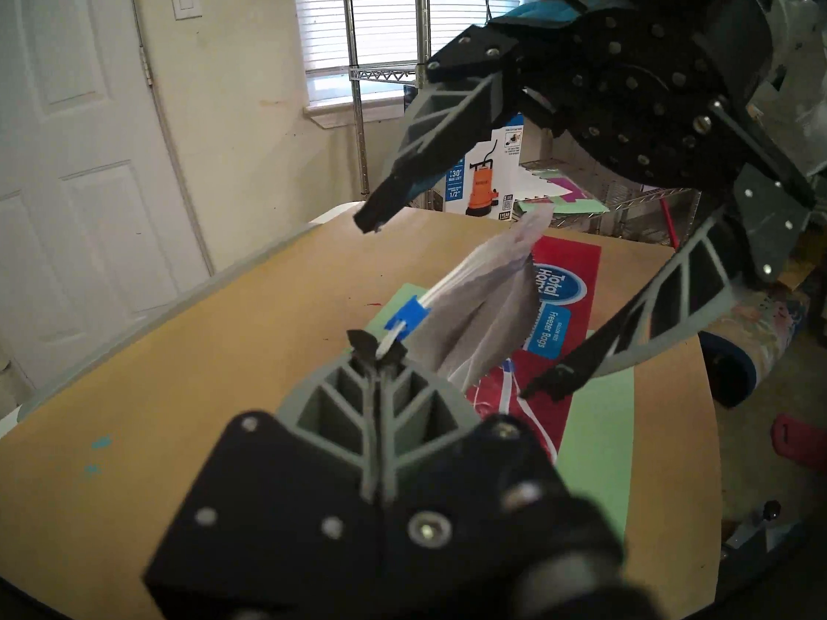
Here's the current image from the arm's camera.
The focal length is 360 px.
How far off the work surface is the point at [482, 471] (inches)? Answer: 5.6
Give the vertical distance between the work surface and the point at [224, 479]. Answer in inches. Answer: 5.7
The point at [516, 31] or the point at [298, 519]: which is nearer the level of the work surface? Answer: point at [298, 519]
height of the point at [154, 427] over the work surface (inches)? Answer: 0.0
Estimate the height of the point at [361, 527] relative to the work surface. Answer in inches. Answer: 5.7
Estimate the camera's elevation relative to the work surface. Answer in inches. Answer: 8.1
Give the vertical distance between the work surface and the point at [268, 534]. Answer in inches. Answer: 5.7
